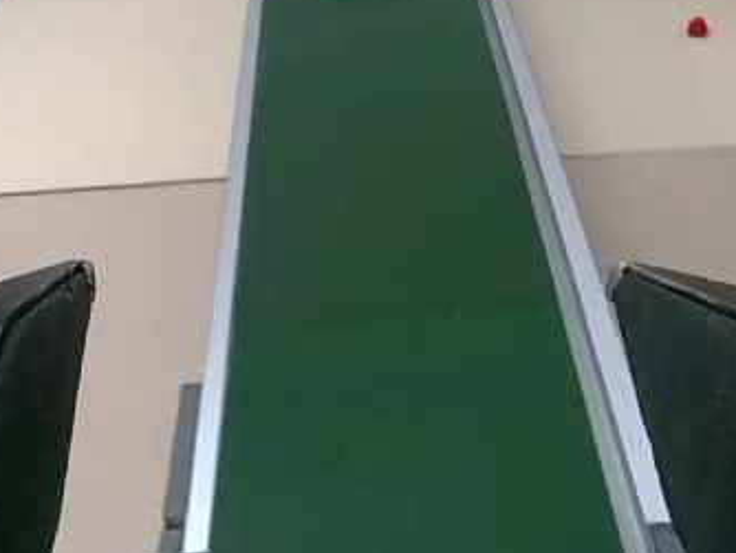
<question>Is pixel (686, 9) further away from the camera than pixel (651, 166)? Yes or no?</question>
<answer>yes</answer>
